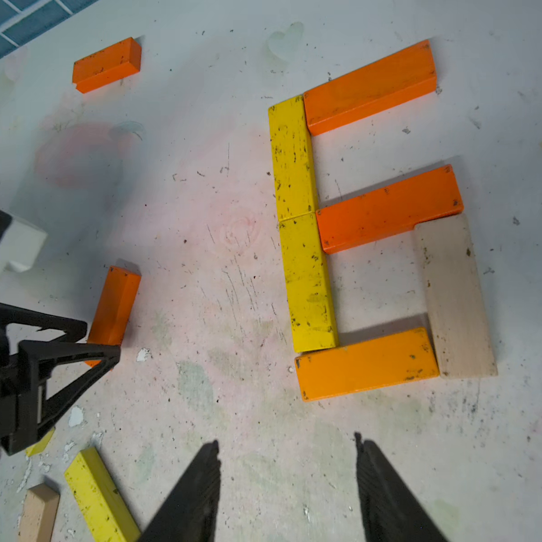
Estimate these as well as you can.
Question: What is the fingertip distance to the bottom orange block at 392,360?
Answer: Close to 4.6 inches.

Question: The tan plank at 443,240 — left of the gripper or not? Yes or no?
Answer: no

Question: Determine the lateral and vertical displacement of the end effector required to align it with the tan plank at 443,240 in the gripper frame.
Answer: The gripper should go 3.9 inches right and 1.0 inches up.

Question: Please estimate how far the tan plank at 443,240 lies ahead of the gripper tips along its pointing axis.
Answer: 4.5 inches.

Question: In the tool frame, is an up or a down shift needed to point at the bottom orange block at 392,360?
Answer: It's down in the gripper's frame.

